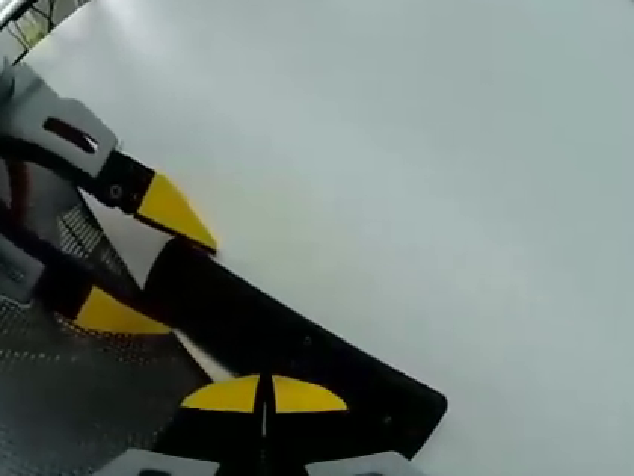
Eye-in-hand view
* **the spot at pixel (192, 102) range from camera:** 211 millimetres
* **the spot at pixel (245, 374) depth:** 133 millimetres
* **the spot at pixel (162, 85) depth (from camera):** 227 millimetres
